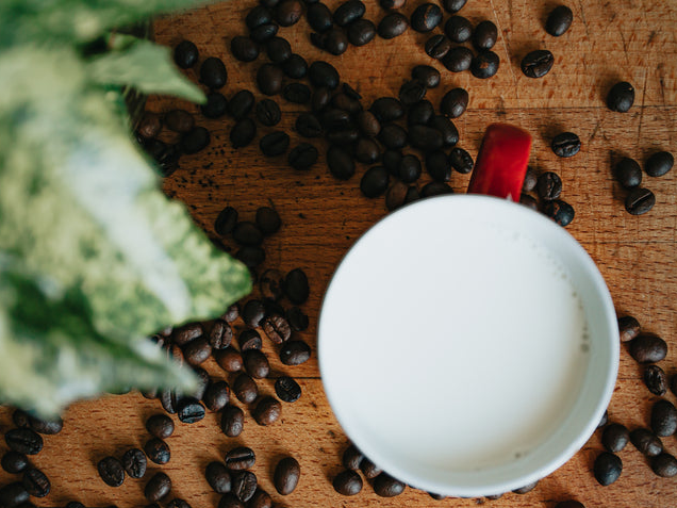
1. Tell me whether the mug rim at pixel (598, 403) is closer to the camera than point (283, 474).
Yes
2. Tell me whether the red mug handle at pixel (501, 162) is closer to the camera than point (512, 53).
Yes
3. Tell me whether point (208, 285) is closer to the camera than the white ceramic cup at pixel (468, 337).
Yes
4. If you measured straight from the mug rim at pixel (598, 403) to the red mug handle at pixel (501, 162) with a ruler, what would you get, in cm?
About 7.7 centimetres
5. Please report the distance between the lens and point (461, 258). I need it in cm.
About 28.3 centimetres
